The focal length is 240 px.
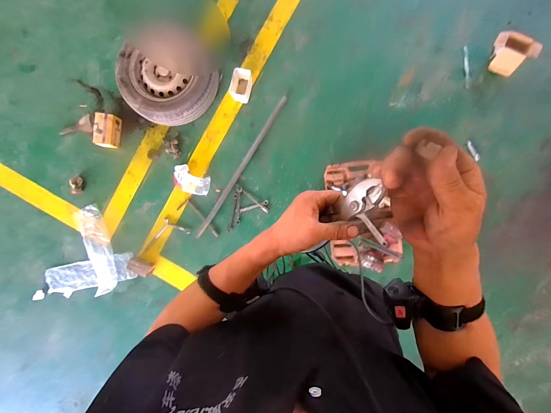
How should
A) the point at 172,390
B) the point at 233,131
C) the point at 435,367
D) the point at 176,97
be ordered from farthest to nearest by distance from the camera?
the point at 233,131 > the point at 176,97 > the point at 435,367 > the point at 172,390

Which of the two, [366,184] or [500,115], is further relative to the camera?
[500,115]

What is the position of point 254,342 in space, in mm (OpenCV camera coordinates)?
(-27, 174, 309)

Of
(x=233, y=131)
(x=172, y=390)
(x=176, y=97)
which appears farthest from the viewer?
(x=233, y=131)

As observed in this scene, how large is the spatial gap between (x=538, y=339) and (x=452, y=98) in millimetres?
1387

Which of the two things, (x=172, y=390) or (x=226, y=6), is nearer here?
(x=172, y=390)

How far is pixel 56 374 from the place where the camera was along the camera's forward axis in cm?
143.2

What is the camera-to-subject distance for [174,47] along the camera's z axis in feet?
4.524

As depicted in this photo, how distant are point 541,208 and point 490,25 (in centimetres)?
104.3

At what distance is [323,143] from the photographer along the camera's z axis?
1416 millimetres

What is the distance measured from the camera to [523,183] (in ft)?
4.271

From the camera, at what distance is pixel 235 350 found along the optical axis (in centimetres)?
29.9

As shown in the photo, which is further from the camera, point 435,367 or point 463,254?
point 435,367

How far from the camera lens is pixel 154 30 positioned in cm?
139.2

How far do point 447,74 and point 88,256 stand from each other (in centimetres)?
224.7

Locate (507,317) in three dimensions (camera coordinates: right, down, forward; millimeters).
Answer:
(1270, 609, 1313)

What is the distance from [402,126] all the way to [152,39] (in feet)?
4.842

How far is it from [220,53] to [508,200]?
5.940 ft

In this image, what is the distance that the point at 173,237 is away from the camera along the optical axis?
1.409 metres

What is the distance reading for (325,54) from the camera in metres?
1.392

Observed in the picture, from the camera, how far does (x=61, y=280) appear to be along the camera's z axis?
53.48 inches

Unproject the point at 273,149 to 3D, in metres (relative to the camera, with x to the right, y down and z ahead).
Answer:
(-0.012, -0.328, 1.416)

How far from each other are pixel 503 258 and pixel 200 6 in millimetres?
2227
